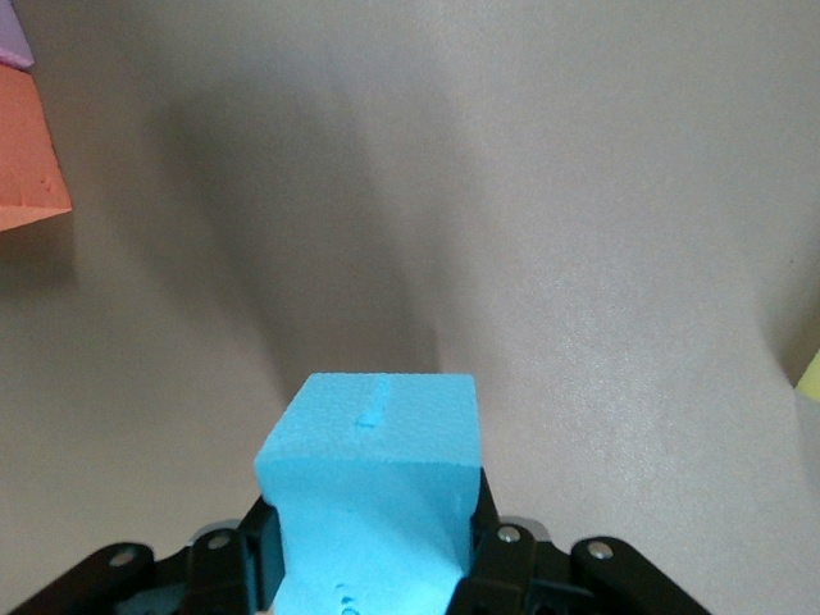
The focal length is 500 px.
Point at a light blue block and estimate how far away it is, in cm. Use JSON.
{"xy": [368, 467], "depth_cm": 12.3}
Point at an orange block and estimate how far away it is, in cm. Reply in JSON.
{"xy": [32, 186], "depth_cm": 20.9}
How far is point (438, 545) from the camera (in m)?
0.13
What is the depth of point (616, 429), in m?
0.21
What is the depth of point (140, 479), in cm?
24.4
